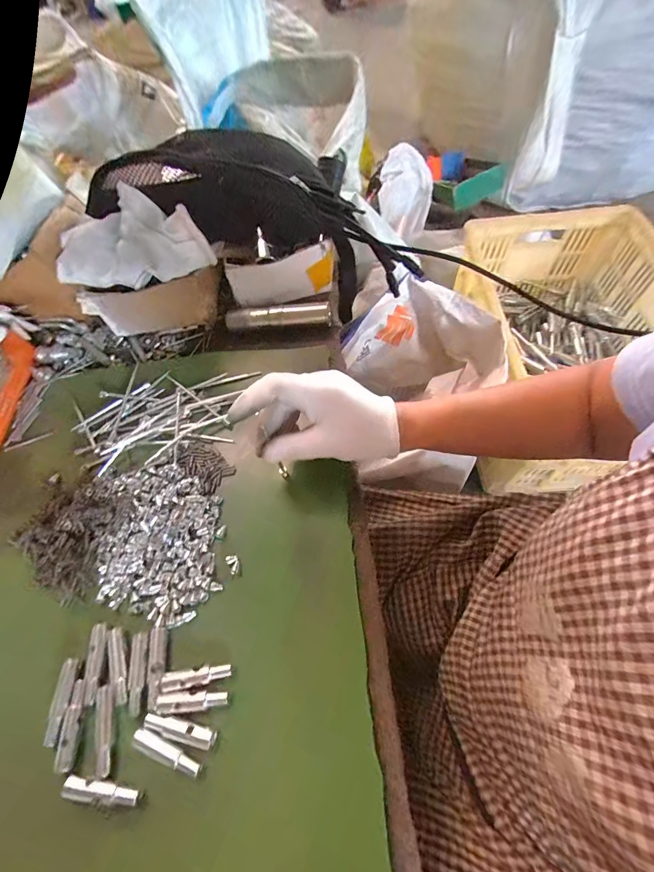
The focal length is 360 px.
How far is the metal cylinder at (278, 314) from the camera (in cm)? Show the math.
Endpoints: (224, 319), (332, 314)
Actual size: about 12.8 cm
Apparent size = sqrt((332 - 224)^2 + (319 - 314)^2) = 108 px
Distance = focal length * actual size / apparent size = 360 * 12.8 / 108 = 42.7 cm
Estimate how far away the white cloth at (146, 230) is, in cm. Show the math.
Endpoints: (59, 255), (217, 259)
Actual size: about 16.9 cm
Apparent size = sqrt((217 - 59)^2 + (259 - 255)^2) = 158 px
Distance = focal length * actual size / apparent size = 360 * 16.9 / 158 = 38.5 cm
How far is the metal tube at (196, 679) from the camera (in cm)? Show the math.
Endpoints: (159, 684), (232, 671)
Actual size: about 5.4 cm
Apparent size = sqrt((232 - 159)^2 + (684 - 671)^2) = 74 px
Distance = focal length * actual size / apparent size = 360 * 5.4 / 74 = 26.3 cm
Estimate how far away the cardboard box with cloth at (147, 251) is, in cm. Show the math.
Endpoints: (55, 263), (217, 262)
Actual size: about 18.7 cm
Apparent size = sqrt((217 - 55)^2 + (263 - 262)^2) = 162 px
Distance = focal length * actual size / apparent size = 360 * 18.7 / 162 = 41.6 cm
